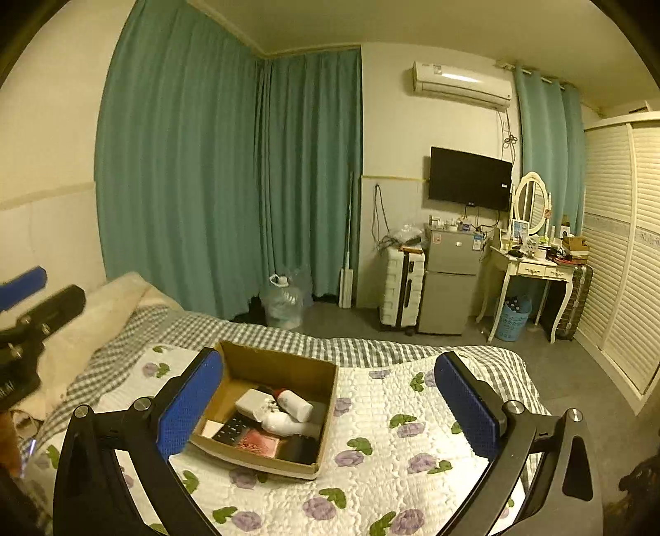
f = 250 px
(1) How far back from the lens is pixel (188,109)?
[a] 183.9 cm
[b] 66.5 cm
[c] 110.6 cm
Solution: [c]
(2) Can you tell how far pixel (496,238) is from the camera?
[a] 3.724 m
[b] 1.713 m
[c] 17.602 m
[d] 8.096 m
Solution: [b]
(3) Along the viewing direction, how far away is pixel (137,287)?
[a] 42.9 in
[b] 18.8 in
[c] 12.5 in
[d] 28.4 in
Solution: [d]
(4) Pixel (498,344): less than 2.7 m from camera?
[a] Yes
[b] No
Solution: [a]
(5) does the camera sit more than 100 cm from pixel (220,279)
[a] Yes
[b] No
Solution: [a]
